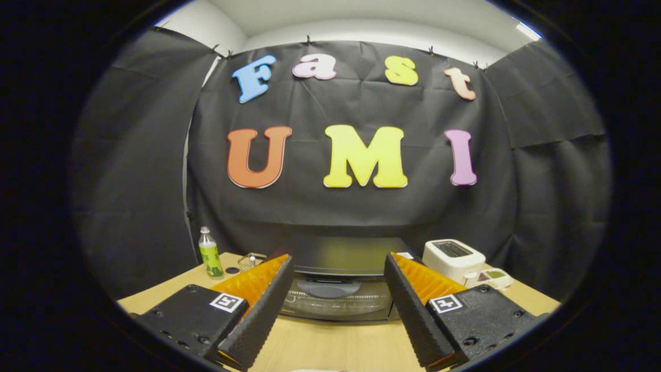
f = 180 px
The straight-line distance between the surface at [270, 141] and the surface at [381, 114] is 51.0 cm.
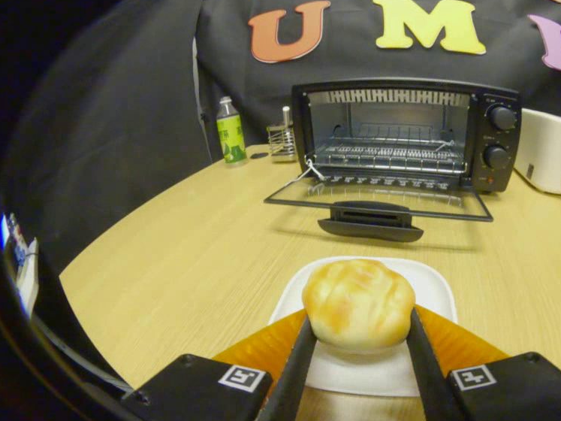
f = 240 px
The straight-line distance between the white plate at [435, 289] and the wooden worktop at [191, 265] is 27.7 cm.
